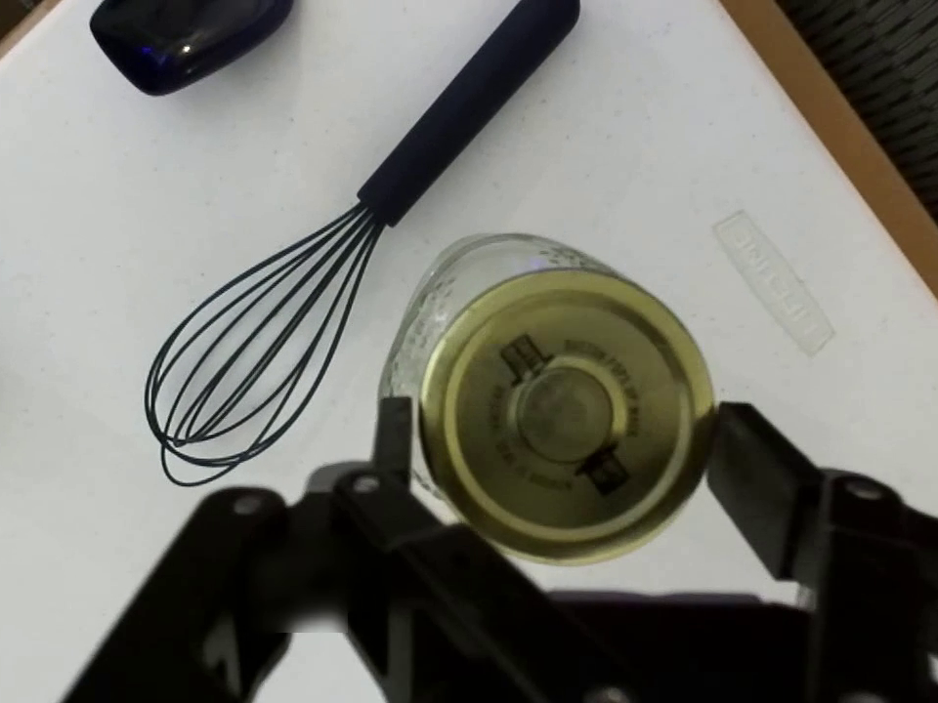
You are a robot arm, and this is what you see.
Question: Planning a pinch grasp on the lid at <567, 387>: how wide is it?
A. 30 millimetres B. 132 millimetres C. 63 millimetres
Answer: C

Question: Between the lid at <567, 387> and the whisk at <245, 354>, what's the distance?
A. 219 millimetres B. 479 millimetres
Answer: A

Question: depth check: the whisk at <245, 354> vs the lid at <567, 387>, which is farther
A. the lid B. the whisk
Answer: B

